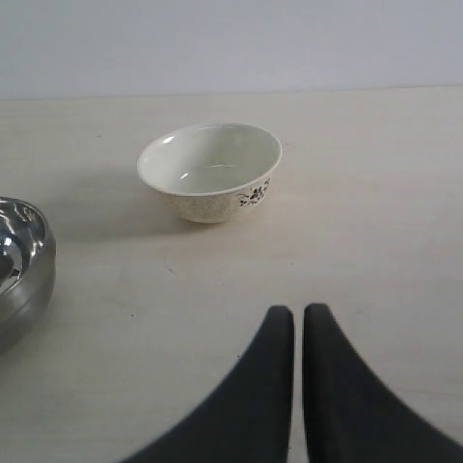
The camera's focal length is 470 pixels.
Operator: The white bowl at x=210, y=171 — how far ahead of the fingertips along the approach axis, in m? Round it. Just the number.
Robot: 0.36
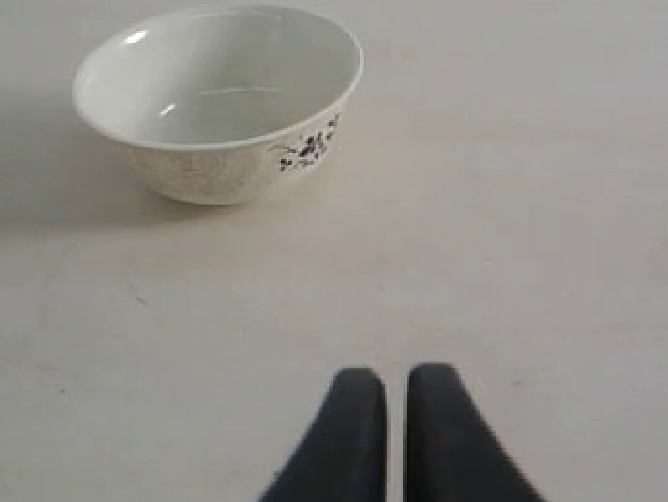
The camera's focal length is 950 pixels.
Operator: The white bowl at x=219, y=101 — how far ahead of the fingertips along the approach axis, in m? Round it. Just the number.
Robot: 0.36
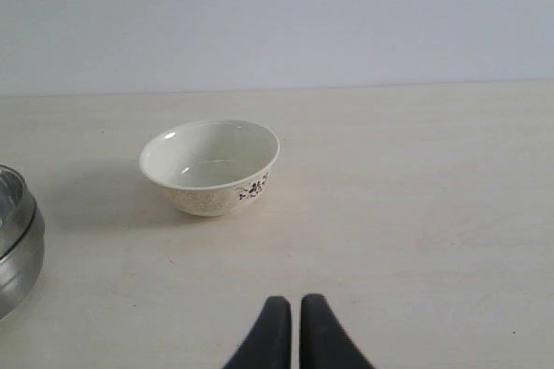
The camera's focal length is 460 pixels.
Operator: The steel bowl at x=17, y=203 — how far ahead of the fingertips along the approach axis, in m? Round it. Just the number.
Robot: 0.21
